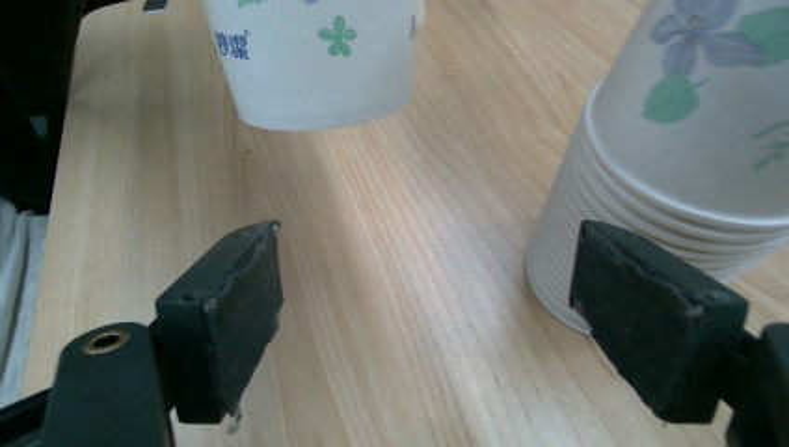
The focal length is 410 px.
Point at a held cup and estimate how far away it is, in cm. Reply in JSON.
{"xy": [317, 56], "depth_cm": 9.6}
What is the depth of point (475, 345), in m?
0.186
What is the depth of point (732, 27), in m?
0.080
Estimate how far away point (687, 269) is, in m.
0.073
